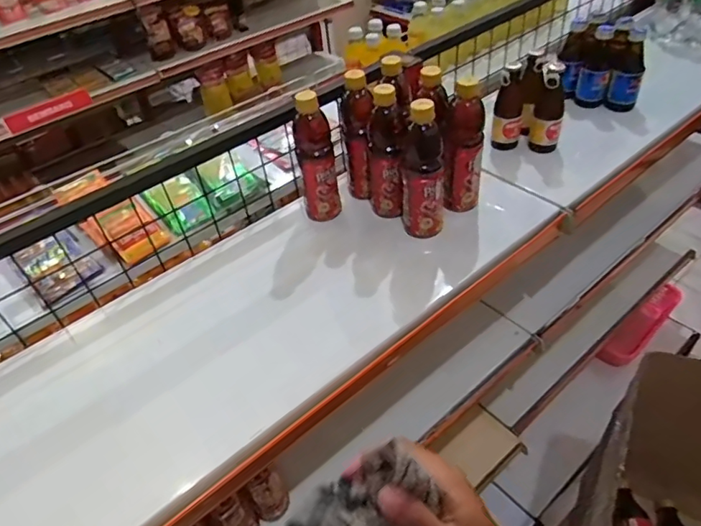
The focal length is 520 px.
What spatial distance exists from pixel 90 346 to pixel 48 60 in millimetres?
1692

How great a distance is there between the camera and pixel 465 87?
66.9 centimetres

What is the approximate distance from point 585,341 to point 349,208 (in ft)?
3.853

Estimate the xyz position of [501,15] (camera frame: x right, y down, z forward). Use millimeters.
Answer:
(254, -416, 876)

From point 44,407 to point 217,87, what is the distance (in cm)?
159.1

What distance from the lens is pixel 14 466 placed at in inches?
23.03

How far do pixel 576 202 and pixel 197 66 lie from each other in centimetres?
154.8

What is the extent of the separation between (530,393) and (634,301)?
1.422ft

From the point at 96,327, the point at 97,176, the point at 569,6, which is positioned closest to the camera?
the point at 96,327

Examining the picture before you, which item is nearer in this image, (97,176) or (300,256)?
(300,256)

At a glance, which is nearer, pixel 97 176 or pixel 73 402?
pixel 73 402

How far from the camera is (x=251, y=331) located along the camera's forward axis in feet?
2.286

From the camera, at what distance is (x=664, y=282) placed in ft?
5.361

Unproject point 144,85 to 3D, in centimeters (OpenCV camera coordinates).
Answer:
(-69.3, -59.9, 175.7)

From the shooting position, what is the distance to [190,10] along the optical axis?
176.7cm

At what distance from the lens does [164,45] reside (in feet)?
5.840

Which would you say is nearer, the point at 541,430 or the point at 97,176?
the point at 97,176

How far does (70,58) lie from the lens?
1.941 metres

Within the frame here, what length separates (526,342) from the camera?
0.955 m

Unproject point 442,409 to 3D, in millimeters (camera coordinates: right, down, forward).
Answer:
(177, 281, 998)

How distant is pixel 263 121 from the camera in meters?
0.701

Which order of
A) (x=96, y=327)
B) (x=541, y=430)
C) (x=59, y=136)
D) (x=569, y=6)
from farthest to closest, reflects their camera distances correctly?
(x=59, y=136) > (x=541, y=430) > (x=569, y=6) > (x=96, y=327)

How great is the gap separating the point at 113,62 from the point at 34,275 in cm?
136.1
